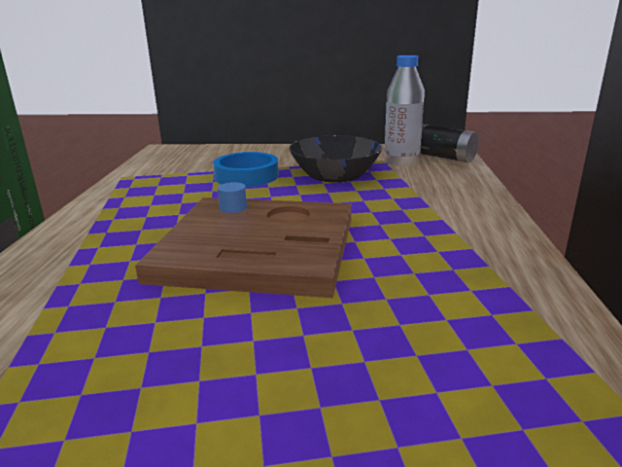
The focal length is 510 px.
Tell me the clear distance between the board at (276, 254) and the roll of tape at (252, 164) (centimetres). 9.4 cm
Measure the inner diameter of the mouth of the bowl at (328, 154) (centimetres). 12.7 cm
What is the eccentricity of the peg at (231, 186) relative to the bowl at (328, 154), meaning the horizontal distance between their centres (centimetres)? 21.6 cm
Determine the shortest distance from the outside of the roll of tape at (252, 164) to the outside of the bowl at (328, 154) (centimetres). 2.1 cm
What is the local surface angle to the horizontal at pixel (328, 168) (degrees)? 58 deg
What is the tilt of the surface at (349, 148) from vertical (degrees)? 34 deg
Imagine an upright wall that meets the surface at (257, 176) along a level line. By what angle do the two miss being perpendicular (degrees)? 90 deg
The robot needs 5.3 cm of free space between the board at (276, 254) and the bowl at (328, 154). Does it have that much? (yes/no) yes
